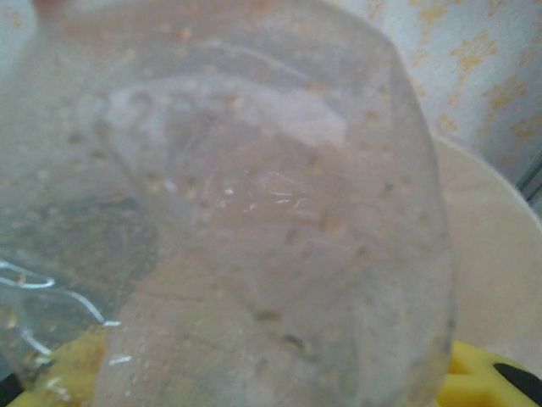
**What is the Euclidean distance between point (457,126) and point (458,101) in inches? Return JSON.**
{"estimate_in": 2.0}

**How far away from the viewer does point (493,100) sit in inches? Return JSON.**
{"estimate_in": 19.0}

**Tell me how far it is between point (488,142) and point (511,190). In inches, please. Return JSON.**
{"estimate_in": 13.5}

